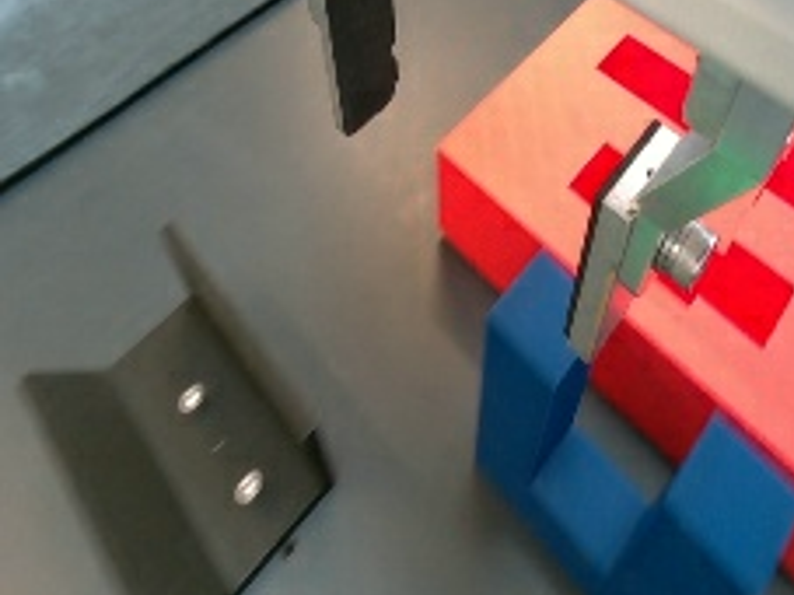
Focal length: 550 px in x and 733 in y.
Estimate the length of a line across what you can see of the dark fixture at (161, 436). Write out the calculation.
Real size ≈ 9.2 cm
Edges: (72, 481), (275, 379)
Apparent size = √((275 − 72)² + (481 − 379)²) = 227 px
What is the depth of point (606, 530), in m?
0.219
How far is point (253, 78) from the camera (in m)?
0.394
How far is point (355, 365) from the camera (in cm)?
29.3
